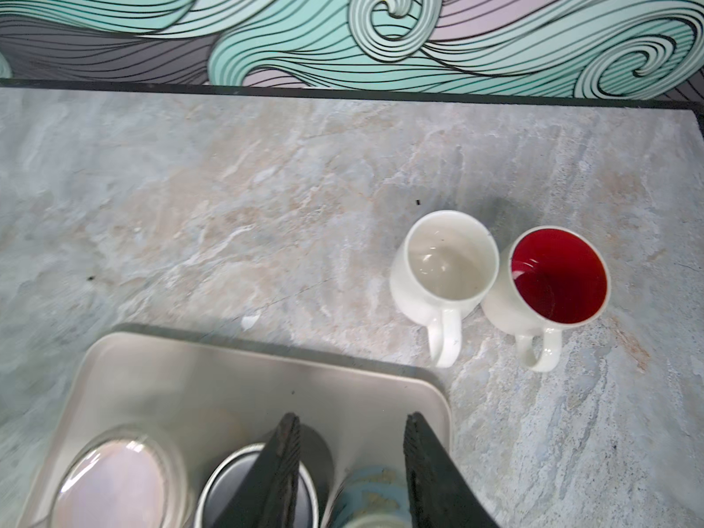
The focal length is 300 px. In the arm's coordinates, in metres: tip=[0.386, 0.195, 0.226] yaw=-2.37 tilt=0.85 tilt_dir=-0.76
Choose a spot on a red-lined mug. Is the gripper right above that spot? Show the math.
Red-lined mug: pixel (557, 274)
Where the gripper would land: (355, 402)
Offset right in the picture ≈ 0.201 m
Offset up in the picture ≈ 0.114 m
Picture right, in the arm's axes = (cos(yaw), sin(yaw)) = (cos(-2.37), sin(-2.37)) = (-0.717, -0.697)
Picture up, in the arm's axes = (-sin(yaw), cos(yaw)) = (0.697, -0.717)
Move = offset right * picture right + offset up * picture up = 0.201 * (-0.717, -0.697) + 0.114 * (0.697, -0.717) = (-0.065, -0.222) m
Target = tip + move = (0.386, 0.195) + (-0.065, -0.222) = (0.321, -0.027) m
Distance to move = sqrt((-0.065)^2 + (-0.222)^2) = 0.231 m
Lined up (within 0.02 m)? 0.231 >= 0.02, so no
